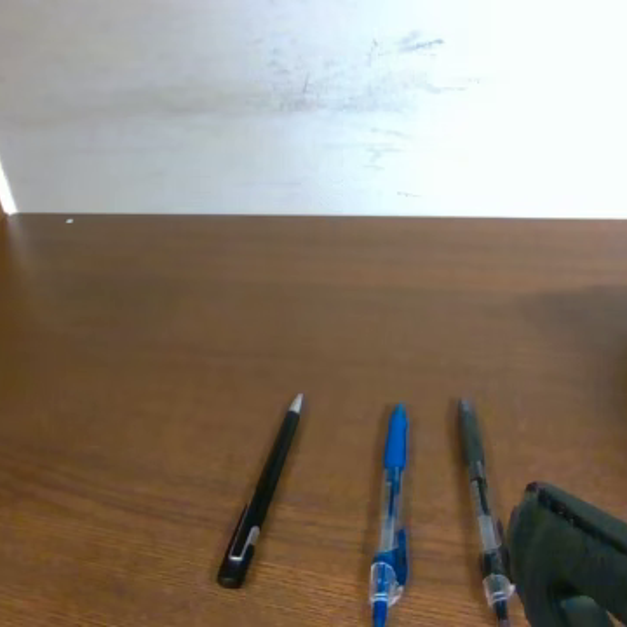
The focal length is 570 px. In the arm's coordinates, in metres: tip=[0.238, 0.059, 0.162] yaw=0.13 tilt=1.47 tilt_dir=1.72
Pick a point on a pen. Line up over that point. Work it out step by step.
Pen: at (248, 532)
Spot straight below the gripper: below the picture
Gap right in the picture ≈ -0.017 m
Gap up in the picture ≈ 0.124 m
Picture right, in the arm's axes = (cos(yaw), sin(yaw)) = (cos(0.13), sin(0.13)) = (0.992, 0.130)
Picture up, in the arm's axes = (-sin(yaw), cos(yaw)) = (-0.130, 0.992)
Move = gap right × picture right + gap up × picture up = -0.017 × (0.992, 0.130) + 0.124 × (-0.130, 0.992) = (-0.033, 0.121) m
New position = tip + move = (0.238, 0.059) + (-0.033, 0.121) = (0.205, 0.180) m
Distance to move = √((-0.033)² + 0.121²) = 0.125 m
Lined up before the move (within 0.02 m)? 0.125 ≥ 0.02, so no
